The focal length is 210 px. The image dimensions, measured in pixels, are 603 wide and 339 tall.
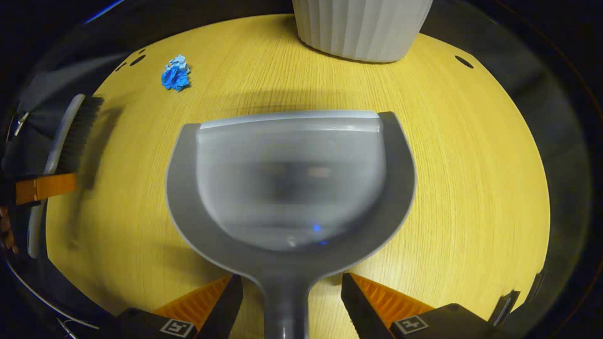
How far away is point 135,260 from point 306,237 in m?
0.195

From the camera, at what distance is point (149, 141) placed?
0.644 feet

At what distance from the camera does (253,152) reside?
17.5 centimetres

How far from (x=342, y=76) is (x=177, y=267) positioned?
1.008ft

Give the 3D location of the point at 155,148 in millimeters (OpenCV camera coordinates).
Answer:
(-172, -35, 191)

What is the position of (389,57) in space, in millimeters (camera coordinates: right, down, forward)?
(129, -189, 226)

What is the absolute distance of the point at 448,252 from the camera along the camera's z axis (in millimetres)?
143

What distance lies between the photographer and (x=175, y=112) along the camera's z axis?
21.1 cm

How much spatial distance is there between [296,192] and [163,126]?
0.194 metres

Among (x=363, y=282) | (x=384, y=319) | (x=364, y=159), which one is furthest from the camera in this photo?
(x=364, y=159)

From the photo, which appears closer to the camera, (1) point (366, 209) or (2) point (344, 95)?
(1) point (366, 209)

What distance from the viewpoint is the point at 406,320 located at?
0.059 metres

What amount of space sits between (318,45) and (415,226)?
0.283 metres

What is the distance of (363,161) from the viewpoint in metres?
0.171

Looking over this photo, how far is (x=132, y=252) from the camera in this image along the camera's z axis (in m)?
0.144

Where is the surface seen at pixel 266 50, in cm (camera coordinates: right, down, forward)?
(-4.9, -21.1, 25.4)

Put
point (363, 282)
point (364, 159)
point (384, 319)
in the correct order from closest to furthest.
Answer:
point (384, 319)
point (363, 282)
point (364, 159)

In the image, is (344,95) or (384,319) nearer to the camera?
(384,319)

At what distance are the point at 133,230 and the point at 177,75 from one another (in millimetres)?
241

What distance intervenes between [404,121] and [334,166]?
0.110 m

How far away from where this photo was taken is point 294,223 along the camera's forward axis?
0.154 meters

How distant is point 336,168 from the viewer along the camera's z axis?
17.0 centimetres
